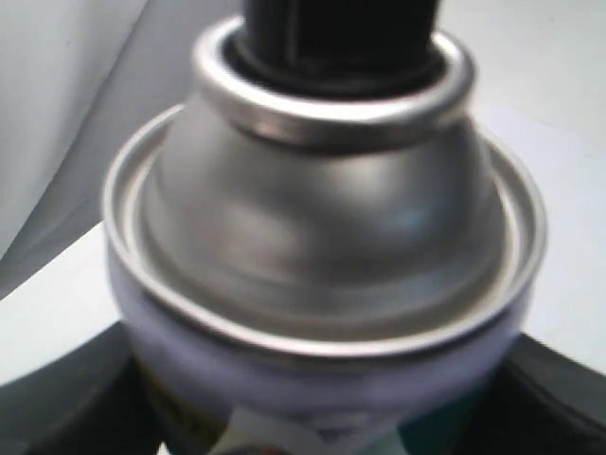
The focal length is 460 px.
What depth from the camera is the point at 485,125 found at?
1.456ft

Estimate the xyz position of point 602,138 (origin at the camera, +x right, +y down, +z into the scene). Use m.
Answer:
(0.254, -0.057, 0.398)

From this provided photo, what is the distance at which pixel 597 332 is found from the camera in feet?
1.06

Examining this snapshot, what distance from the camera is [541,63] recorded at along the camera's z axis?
46.4 cm

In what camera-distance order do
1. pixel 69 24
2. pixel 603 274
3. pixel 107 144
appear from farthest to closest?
pixel 107 144 → pixel 69 24 → pixel 603 274

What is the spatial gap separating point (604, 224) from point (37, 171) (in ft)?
2.48

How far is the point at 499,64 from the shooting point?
480 mm

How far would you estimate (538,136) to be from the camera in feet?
1.37

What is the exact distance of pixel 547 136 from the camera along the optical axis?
0.41 meters

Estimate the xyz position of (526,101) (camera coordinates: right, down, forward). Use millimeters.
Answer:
(214, -99, 446)

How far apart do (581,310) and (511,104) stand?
206 millimetres

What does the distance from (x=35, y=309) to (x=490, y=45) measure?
0.58 meters

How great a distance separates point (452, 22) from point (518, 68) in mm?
107

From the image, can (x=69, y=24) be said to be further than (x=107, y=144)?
No

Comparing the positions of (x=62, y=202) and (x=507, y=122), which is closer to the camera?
(x=507, y=122)

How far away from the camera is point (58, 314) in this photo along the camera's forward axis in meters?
0.51

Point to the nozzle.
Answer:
(336, 34)

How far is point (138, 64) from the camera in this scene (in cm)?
76.1
